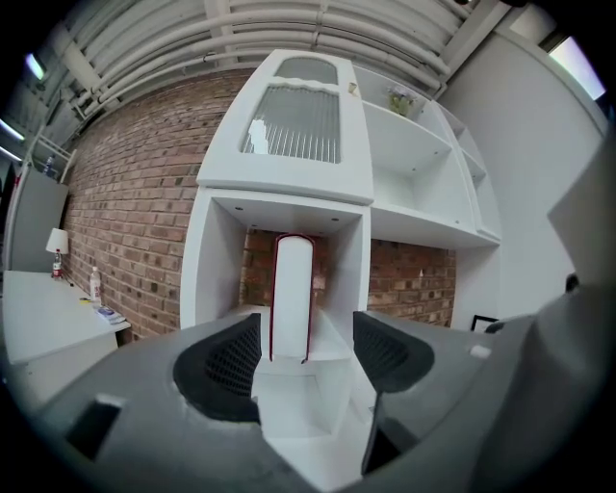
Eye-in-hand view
Operator: For the log: distance between the book at (292, 293) and the surface at (337, 296)?
Robot: 6.8 inches
Operator: dist the surface at (247, 137) to the surface at (289, 121)?
Robot: 3.4 inches
Operator: How far into the scene is the book at (292, 293), counting from the camera?
Robot: 6.9 inches
Operator: How much further away from here is the surface at (337, 296) than the surface at (247, 137)?
Robot: 3.7 inches
Operator: So how far away from us is the surface at (289, 121) in this picture?
Robot: 9.3 inches
Operator: Estimate how far from the lens the surface at (428, 177) is.
Robot: 18.5 inches
Operator: Checking: how far is the surface at (245, 213) from my camera right now?
Robot: 11.1 inches
Operator: Does the surface at (281, 272) lie farther from the camera than the surface at (423, 128)?
Robot: nope
